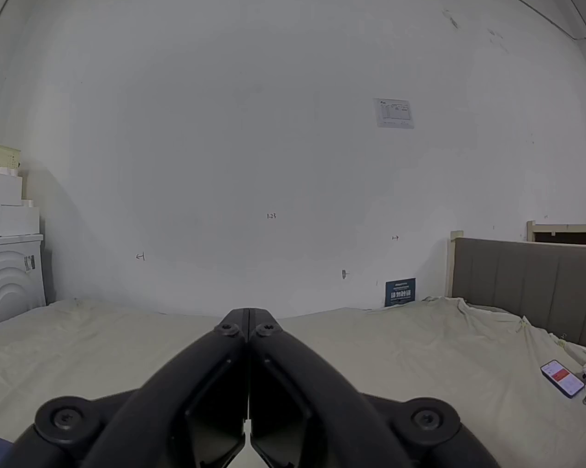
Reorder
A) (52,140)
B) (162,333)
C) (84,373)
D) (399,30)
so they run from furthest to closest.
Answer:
(399,30)
(52,140)
(162,333)
(84,373)

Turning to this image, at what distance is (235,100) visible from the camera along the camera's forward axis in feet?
3.701

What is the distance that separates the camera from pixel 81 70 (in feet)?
3.253

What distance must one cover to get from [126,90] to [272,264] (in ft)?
3.946

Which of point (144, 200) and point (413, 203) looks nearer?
point (144, 200)

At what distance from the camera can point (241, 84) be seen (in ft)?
3.694

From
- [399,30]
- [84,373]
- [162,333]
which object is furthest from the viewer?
[399,30]

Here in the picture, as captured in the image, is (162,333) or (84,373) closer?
(84,373)

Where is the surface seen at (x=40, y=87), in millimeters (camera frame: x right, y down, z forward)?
(-1641, -929, 950)

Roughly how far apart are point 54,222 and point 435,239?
2103 millimetres

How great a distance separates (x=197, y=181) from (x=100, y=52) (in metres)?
1.101

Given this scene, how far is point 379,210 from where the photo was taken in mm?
1243

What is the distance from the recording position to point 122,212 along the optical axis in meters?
1.098

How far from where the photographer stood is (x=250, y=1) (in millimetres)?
1094

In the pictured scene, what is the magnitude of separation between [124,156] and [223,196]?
565mm

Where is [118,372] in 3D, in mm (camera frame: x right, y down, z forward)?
(-457, 413, 558)

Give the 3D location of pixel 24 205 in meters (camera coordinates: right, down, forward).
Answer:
(-1.383, -0.093, 0.854)

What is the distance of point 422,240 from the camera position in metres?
1.279

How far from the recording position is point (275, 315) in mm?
1206

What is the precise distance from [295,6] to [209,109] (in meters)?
0.845

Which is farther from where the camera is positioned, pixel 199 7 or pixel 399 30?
pixel 399 30

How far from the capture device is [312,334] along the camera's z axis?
0.962m

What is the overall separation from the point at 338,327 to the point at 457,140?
1206mm
